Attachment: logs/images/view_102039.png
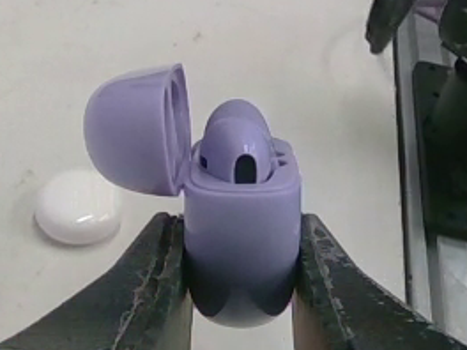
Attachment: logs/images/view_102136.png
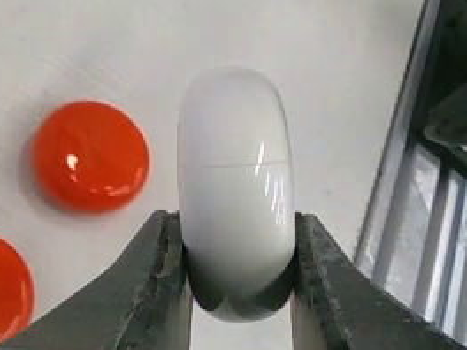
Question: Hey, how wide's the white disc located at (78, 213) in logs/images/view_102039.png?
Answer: Somewhere near 4.7 centimeters.

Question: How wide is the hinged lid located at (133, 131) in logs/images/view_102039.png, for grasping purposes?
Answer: It measures about 1.9 centimeters.

